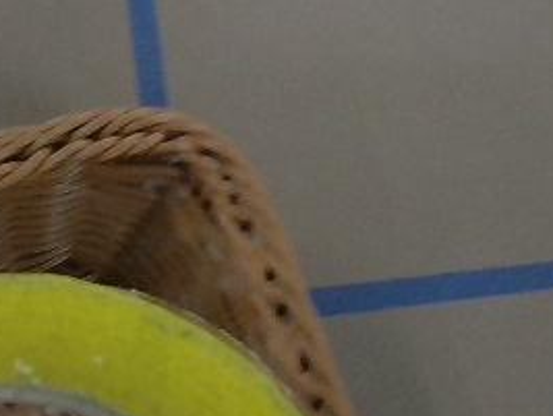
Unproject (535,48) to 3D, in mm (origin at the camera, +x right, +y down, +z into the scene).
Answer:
(107, -66, 395)

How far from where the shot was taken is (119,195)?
0.889 ft

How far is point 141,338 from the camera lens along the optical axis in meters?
0.108

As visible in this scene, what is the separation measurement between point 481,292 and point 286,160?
0.291 feet

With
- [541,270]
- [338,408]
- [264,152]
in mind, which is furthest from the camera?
[541,270]

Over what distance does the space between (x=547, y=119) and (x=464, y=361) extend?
0.105m

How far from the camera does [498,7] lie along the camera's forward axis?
0.394 metres

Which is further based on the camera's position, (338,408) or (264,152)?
(264,152)

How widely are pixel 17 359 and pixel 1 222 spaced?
0.536ft

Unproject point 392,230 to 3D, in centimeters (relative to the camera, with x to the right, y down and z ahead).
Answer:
(4.3, 0.8, 36.1)

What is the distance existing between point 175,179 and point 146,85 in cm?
8.6

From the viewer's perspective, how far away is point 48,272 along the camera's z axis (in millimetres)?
301

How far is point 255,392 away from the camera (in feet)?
0.362

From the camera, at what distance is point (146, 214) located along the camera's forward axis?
0.276 meters

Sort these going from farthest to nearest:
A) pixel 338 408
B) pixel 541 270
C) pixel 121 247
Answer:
pixel 541 270, pixel 121 247, pixel 338 408

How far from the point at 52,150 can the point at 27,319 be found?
157 mm

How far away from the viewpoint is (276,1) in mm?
363

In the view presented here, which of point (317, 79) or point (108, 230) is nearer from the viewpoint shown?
point (108, 230)

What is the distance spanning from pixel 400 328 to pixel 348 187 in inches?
2.12

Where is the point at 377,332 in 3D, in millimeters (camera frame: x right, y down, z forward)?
(36, 44, 352)

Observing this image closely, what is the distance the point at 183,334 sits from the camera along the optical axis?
110 millimetres

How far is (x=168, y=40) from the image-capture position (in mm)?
347
